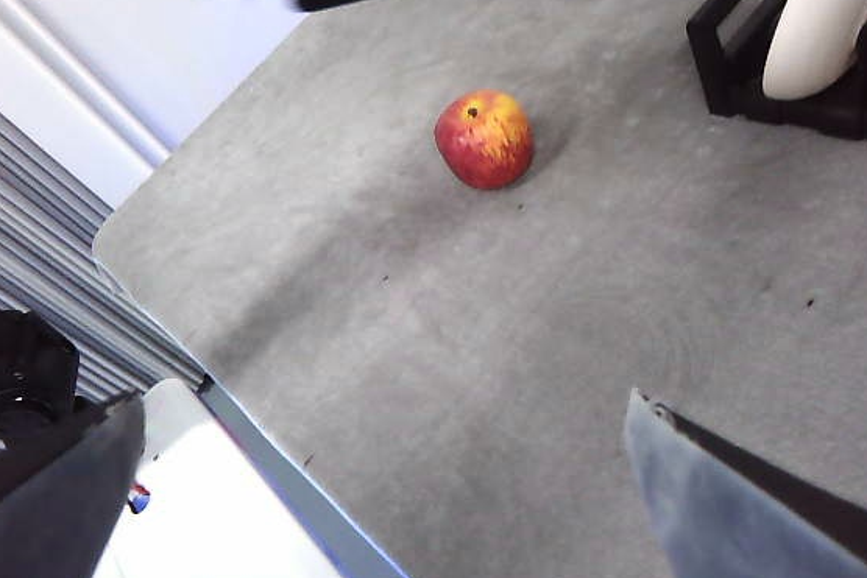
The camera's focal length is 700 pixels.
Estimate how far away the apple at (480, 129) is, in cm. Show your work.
True size ≈ 7.8 cm
Opposite edges: (463, 95), (508, 185)
Size in pixels = √((508 - 463)² + (185 - 95)²) = 101 px
Distance from the camera = focal length × true size / size in pixels = 700 × 7.8 / 101 = 54.1 cm
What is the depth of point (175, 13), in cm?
144.8
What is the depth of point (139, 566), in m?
0.51
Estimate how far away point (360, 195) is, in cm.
65.3
